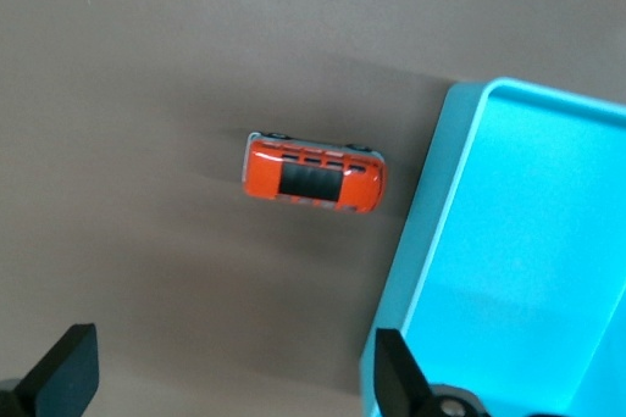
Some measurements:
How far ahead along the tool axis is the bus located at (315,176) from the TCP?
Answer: 209mm
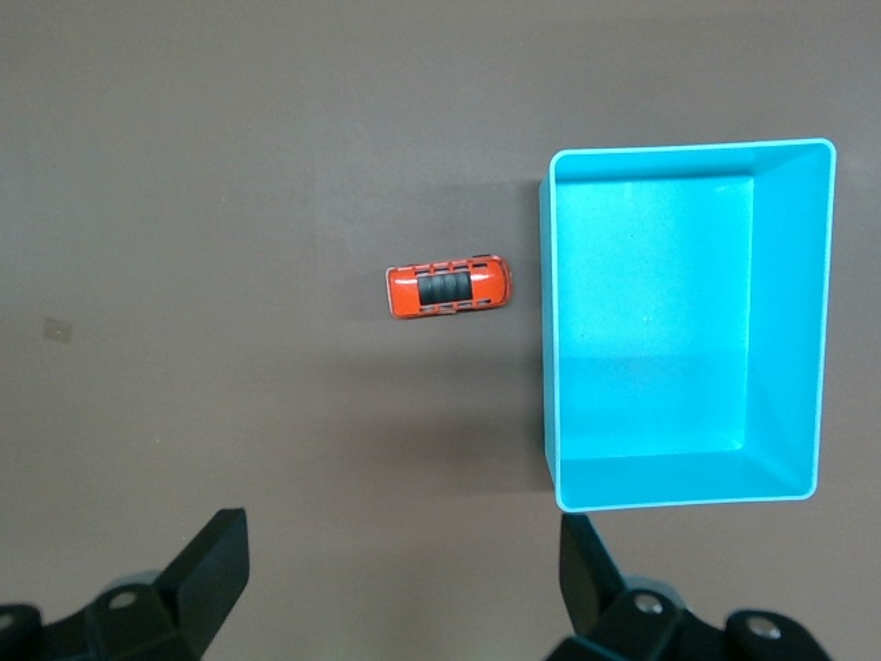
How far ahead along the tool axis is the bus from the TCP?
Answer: 348mm
